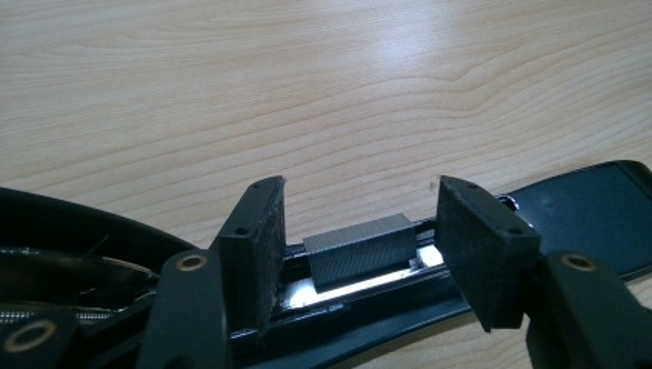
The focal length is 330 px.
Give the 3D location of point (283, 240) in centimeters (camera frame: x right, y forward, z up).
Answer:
(-1.3, 9.7, -1.6)

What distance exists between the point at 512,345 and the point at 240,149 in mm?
152

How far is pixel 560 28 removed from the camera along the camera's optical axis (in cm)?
23.0

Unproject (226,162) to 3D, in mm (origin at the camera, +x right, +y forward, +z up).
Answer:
(-52, 174, 12)

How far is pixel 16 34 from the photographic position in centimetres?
22.8

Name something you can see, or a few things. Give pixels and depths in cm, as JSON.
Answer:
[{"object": "small grey ribbed block", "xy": [362, 251], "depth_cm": 10.5}]

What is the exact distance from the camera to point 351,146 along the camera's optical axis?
179mm

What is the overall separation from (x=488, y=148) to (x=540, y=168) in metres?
0.027

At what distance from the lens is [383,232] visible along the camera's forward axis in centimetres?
10.5

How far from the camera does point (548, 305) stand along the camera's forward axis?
0.062 metres

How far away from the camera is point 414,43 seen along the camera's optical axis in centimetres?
22.1

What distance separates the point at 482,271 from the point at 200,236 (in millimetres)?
121

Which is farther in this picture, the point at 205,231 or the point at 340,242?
the point at 205,231

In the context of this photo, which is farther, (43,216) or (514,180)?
(514,180)

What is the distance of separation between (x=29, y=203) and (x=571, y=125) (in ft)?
0.769

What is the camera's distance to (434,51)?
0.218m

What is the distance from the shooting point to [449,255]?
0.093 metres

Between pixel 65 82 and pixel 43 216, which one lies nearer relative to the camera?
pixel 43 216
